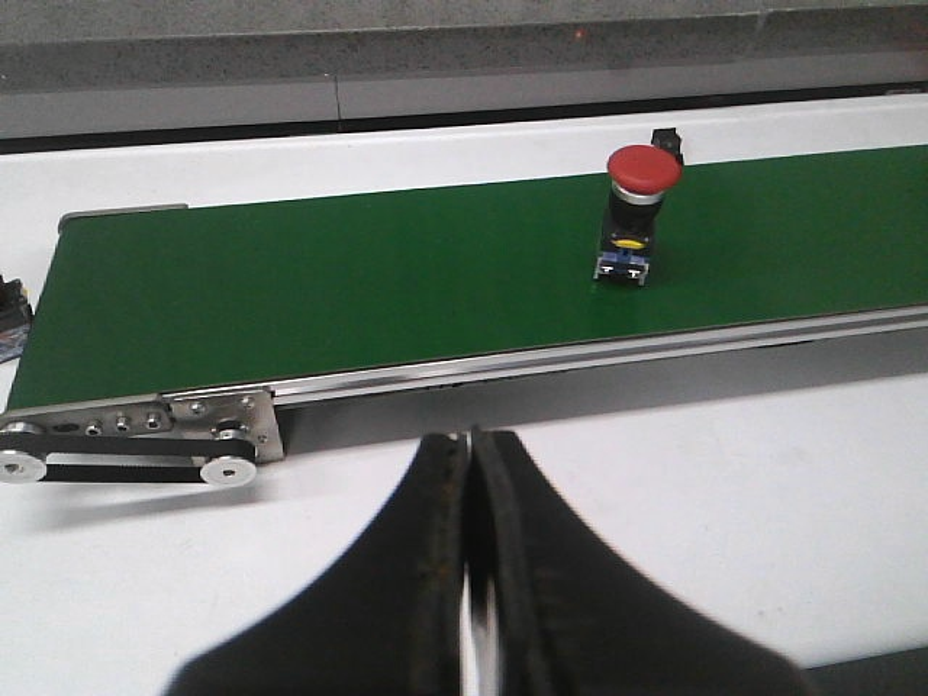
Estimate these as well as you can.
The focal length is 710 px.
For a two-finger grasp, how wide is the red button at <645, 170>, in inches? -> 1.4 in.
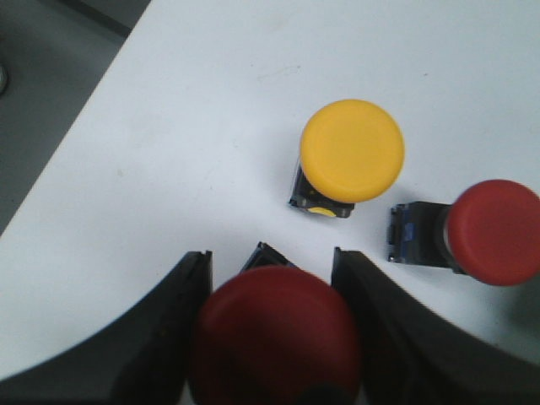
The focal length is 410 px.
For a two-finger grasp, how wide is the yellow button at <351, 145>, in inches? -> 1.5 in.
